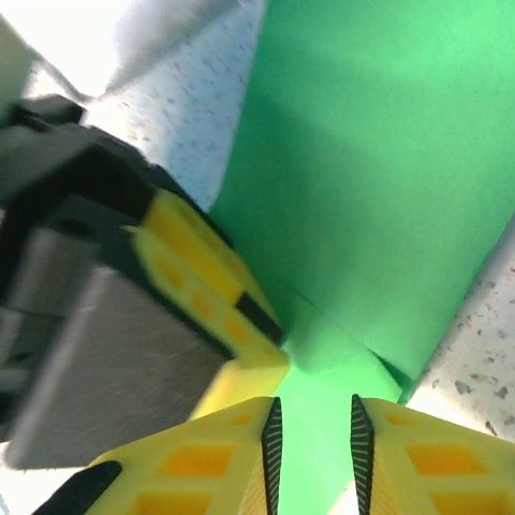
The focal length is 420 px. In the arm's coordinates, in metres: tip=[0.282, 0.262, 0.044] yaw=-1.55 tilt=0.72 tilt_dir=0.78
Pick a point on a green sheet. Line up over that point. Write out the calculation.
Green sheet: at (402, 120)
Going straight down, the gripper lands at: (382, 380)
Error right in the picture ≈ 0.009 m
Error up in the picture ≈ 0.076 m
Picture right, in the arm's axes = (cos(yaw), sin(yaw)) = (cos(-1.55), sin(-1.55)) = (0.021, -1.000)
Picture up, in the arm's axes = (-sin(yaw), cos(yaw)) = (1.000, 0.021)
Move = error right × picture right + error up × picture up = 0.009 × (0.021, -1.000) + 0.076 × (1.000, 0.021) = (0.076, -0.007) m
Target = tip + move = (0.282, 0.262) + (0.076, -0.007) = (0.358, 0.255) m
Distance to move = √(0.076² + (-0.007)²) = 0.076 m
Lined up before the move (within 0.02 m)? 0.076 ≥ 0.02, so no
